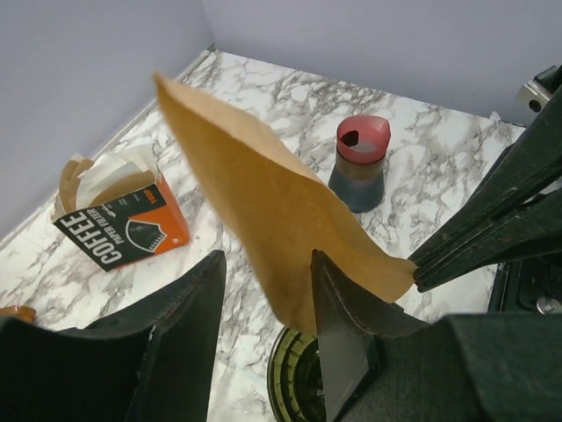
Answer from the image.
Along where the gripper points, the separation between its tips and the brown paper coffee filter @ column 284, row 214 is 13 millimetres.
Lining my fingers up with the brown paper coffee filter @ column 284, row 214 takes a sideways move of 7 millimetres to the right.
